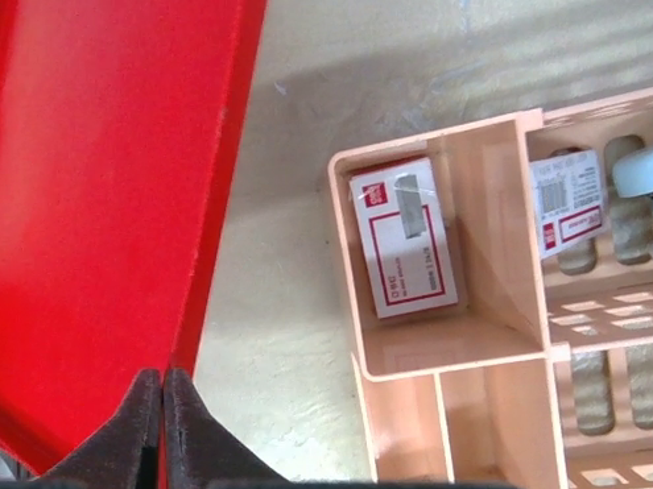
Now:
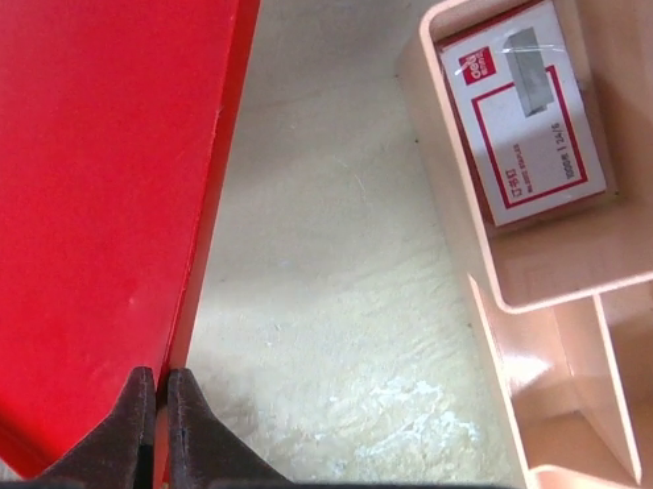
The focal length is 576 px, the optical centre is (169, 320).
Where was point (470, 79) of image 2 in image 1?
[369, 204]
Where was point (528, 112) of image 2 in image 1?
[408, 235]
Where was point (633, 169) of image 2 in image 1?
[477, 290]
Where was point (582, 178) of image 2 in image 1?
[441, 291]
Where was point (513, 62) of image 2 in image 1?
[400, 197]
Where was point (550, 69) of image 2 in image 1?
[425, 207]
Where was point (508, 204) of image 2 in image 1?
[388, 302]
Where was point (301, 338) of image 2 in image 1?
[217, 388]
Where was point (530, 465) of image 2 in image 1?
out of view
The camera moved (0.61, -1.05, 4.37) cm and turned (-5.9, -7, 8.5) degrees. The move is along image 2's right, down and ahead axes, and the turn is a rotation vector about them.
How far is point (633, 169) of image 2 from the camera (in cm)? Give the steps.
In image 1: (477, 290)
Lens distortion: too large to triangulate
Depth by eye ~ 19.7 cm
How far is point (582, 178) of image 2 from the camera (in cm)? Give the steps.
In image 1: (441, 291)
Lens distortion: too large to triangulate
Depth by eye ~ 20.3 cm
